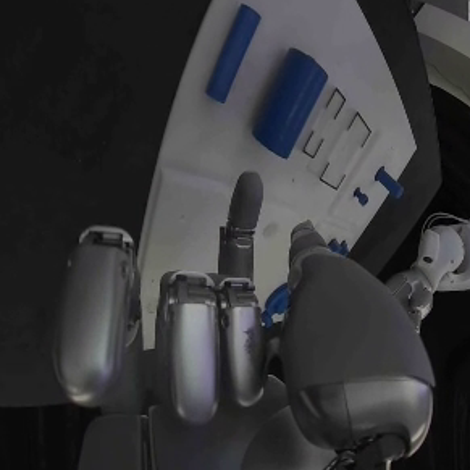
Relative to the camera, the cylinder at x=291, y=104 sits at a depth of 0.13 m.
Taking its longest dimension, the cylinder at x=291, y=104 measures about 0.06 m.
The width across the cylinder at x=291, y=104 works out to 0.03 m.
